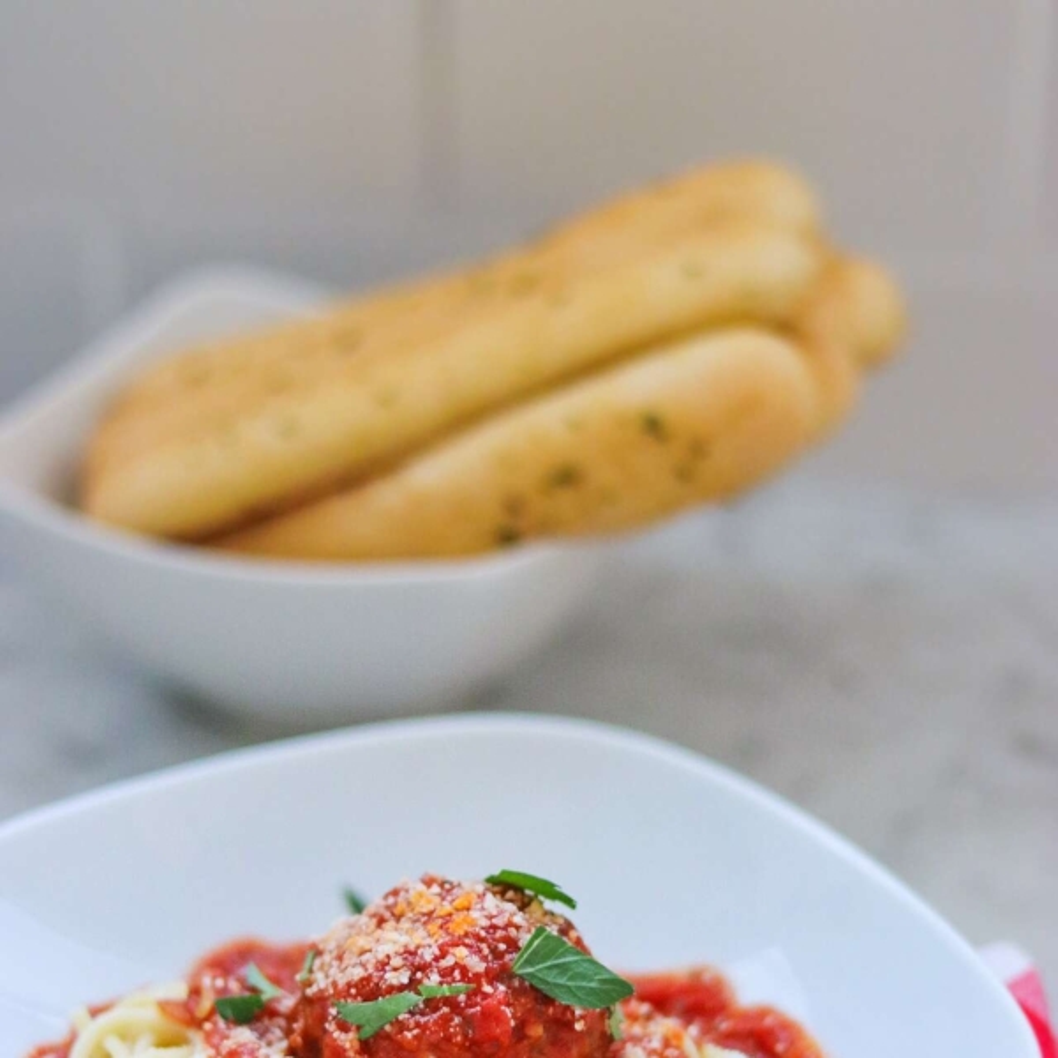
Camera distance of the green herb garnish at (x=394, y=1007) in centimeters?
=> The camera is 40.2 centimetres from the green herb garnish at (x=394, y=1007).
Tell me if pixel (x=824, y=304) is farther away than pixel (x=940, y=445).
=> No
Quick one: depth of pixel (x=683, y=348) in centimeters?
=> 54.1 centimetres.
Please estimate how far the green herb garnish at (x=394, y=1007) lies from the breadstick at (x=427, y=379). [centimeters]
=> 17.9 centimetres
Can you tell how far the breadstick at (x=427, y=379) is from the camera in centimeters?
=> Estimated at 54.6 centimetres.
I'd like the distance from the camera to pixel (x=570, y=663). [centimeters]
=> Pixel (x=570, y=663) sits about 60.6 centimetres away.
If I drew a straight line from pixel (x=940, y=445) to pixel (x=683, y=348), how long would it be in centimeters?
=> Estimated: 18.2 centimetres.
